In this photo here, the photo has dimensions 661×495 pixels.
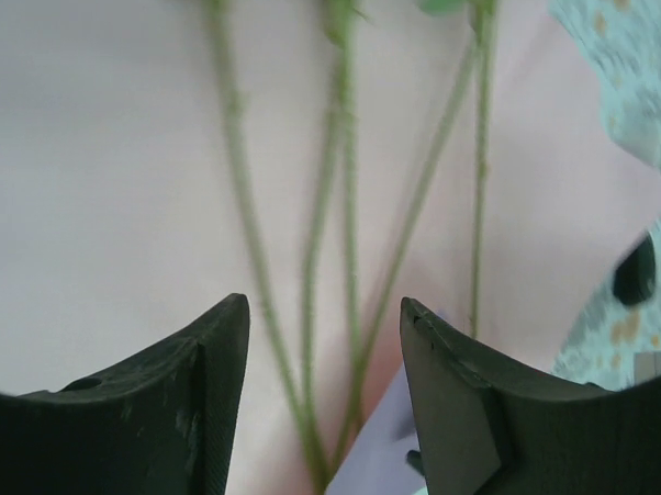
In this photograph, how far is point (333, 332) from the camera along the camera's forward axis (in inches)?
11.64

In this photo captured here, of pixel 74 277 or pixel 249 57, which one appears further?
pixel 249 57

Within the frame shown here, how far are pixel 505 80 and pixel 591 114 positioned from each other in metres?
0.150

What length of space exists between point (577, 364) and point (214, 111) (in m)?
0.483

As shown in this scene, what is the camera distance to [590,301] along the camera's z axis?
0.497m

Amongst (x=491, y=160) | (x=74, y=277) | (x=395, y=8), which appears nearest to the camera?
(x=74, y=277)

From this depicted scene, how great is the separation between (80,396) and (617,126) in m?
0.580

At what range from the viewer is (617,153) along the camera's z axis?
49.5 cm

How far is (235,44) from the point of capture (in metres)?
0.238

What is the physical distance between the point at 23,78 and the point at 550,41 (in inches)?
16.50

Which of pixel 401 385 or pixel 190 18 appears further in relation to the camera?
pixel 401 385

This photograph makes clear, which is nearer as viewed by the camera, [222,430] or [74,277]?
[222,430]

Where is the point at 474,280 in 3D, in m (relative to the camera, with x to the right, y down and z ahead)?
(0.125, 0.029, 0.376)

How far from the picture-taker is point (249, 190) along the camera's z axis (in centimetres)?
25.2

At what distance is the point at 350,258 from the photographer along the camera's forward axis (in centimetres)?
29.7

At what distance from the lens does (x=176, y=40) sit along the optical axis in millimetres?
222

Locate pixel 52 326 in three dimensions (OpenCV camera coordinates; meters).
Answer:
(-0.136, 0.039, 0.204)

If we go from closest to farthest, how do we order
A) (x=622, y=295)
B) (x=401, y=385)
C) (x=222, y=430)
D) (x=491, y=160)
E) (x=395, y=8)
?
(x=222, y=430)
(x=395, y=8)
(x=401, y=385)
(x=491, y=160)
(x=622, y=295)

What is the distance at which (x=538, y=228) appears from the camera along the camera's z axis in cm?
42.2

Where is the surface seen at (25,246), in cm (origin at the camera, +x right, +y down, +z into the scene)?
(-14.2, -0.1, 19.5)

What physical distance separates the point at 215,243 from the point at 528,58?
0.326m

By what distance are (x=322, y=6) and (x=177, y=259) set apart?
0.178 m

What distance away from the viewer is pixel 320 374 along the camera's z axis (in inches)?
11.57
